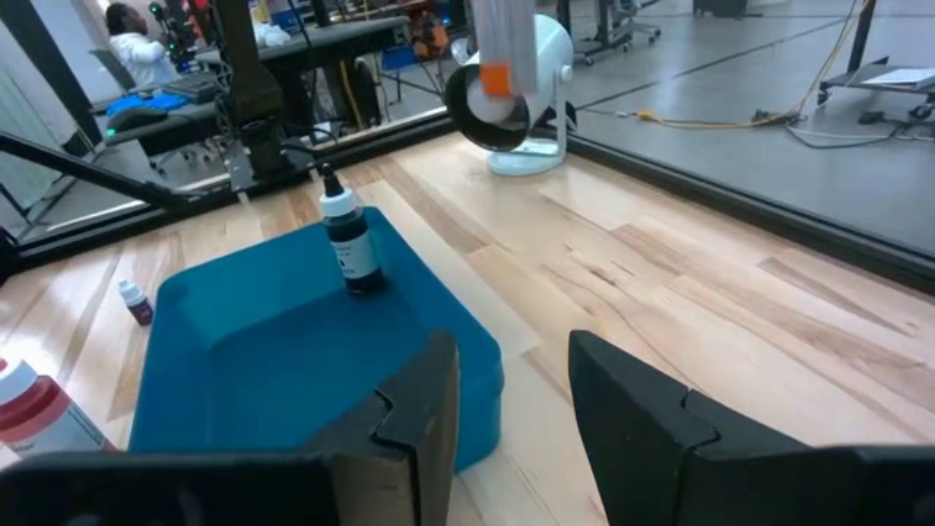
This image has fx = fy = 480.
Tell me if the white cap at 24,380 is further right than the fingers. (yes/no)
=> no
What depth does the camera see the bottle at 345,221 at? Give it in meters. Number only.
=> 0.390
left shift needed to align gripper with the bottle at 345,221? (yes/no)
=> yes
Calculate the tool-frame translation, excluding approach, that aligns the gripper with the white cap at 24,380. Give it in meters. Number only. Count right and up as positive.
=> -0.261, -0.097
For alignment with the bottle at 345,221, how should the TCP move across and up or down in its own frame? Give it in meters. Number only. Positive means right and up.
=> -0.113, -0.047
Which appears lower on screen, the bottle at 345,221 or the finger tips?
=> the finger tips
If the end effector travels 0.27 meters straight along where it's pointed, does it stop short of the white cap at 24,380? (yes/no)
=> no
